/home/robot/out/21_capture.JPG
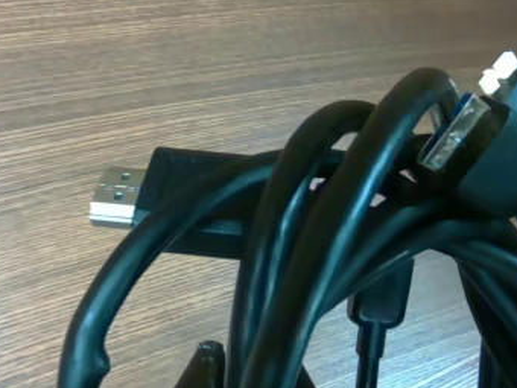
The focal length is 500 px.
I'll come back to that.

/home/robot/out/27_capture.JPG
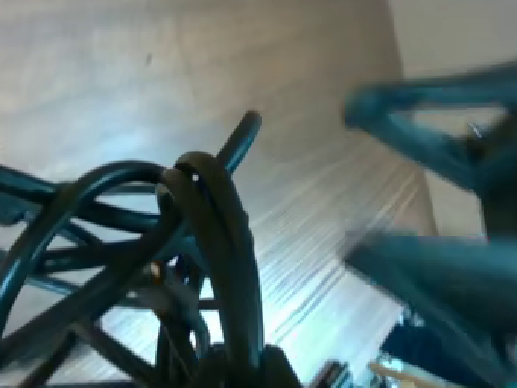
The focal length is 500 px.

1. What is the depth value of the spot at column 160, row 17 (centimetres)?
44.2
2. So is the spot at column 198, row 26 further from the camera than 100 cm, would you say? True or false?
False.
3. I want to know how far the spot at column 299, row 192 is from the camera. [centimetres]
58.7
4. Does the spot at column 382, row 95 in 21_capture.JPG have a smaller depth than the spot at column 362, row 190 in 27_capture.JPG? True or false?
True.
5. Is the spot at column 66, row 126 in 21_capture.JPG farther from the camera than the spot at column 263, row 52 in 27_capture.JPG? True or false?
False.
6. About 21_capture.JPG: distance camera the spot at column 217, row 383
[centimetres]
8.0
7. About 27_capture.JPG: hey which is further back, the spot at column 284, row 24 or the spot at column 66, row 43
spot at column 284, row 24
